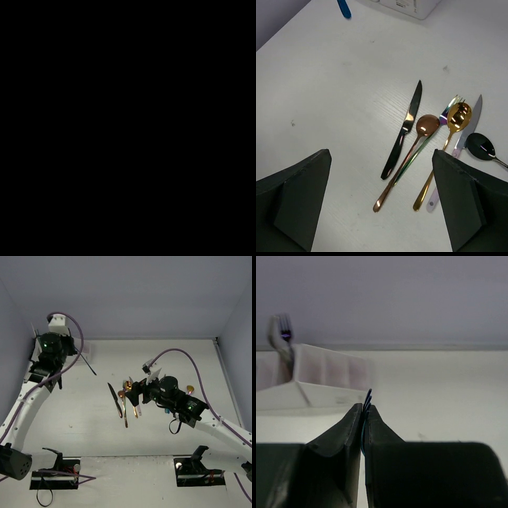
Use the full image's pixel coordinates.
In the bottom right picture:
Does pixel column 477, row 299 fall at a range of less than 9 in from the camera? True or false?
false
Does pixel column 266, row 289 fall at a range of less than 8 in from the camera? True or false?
false
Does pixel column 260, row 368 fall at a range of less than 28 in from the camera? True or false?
true
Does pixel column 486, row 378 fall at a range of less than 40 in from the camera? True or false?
true
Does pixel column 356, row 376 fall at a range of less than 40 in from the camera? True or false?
true
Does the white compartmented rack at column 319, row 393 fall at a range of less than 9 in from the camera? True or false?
false
